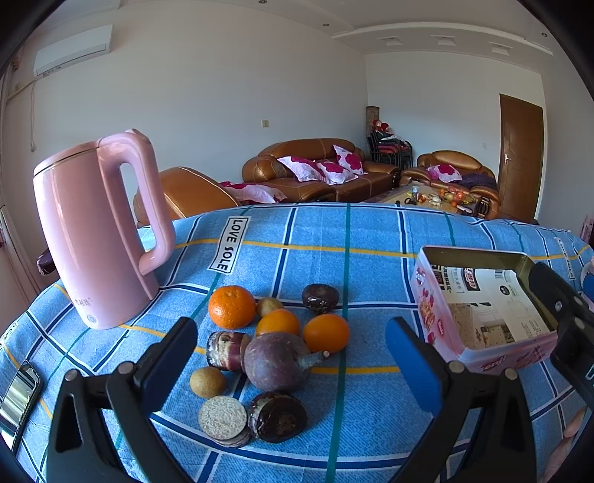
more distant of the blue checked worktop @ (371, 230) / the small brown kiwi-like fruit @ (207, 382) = The blue checked worktop.
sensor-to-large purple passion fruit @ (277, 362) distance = 13.1 centimeters.
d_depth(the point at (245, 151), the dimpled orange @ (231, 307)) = 212.5 centimeters.
